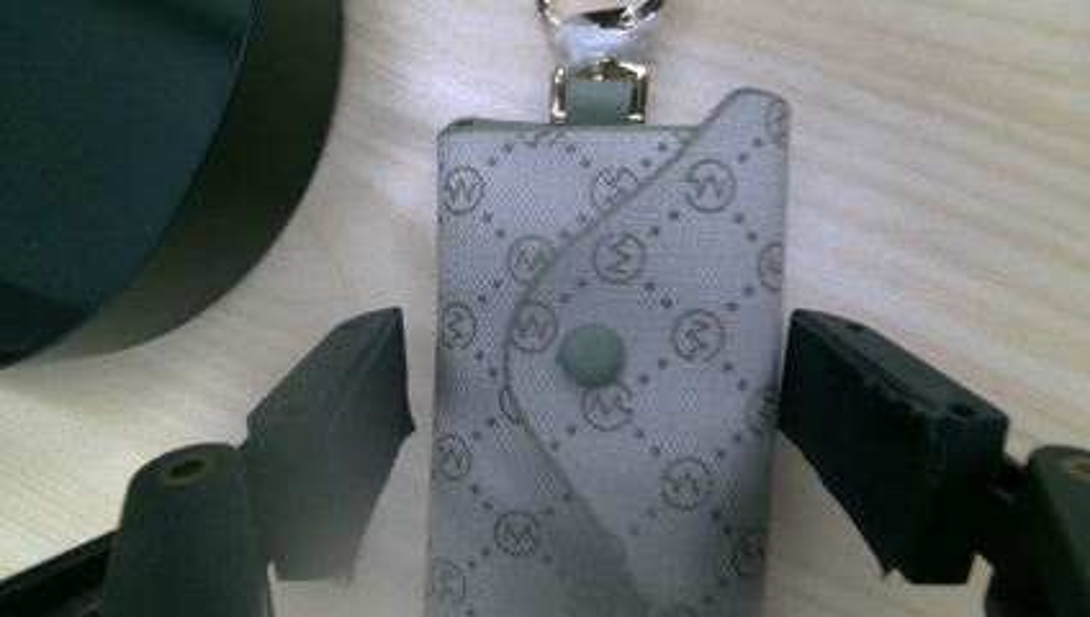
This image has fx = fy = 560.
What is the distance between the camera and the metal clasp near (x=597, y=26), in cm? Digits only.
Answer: 10.6
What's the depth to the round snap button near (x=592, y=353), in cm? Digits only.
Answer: 9.0
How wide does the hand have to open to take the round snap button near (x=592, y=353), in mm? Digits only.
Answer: 10
